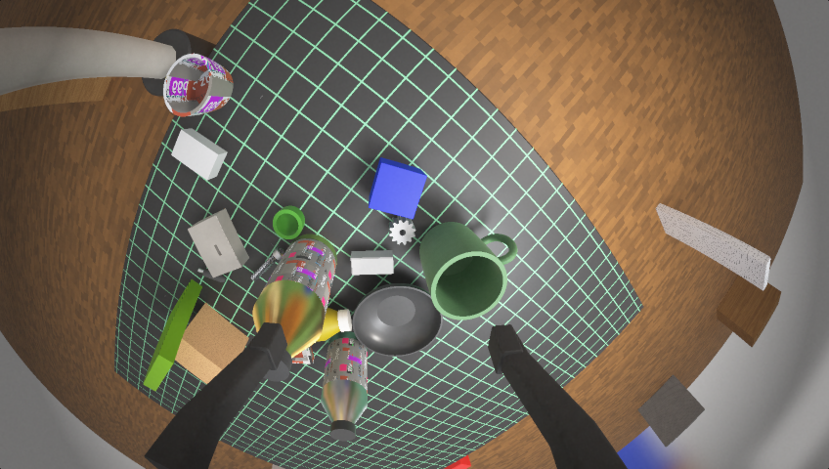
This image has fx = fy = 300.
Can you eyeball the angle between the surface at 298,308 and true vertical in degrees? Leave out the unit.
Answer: 28
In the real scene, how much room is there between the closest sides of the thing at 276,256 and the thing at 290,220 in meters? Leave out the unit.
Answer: 0.021
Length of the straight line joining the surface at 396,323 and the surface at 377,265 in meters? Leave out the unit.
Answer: 0.114
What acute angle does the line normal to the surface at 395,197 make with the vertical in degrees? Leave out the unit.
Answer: 0
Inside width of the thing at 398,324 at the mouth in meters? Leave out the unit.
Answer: 0.118
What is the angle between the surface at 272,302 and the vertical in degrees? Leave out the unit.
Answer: 28
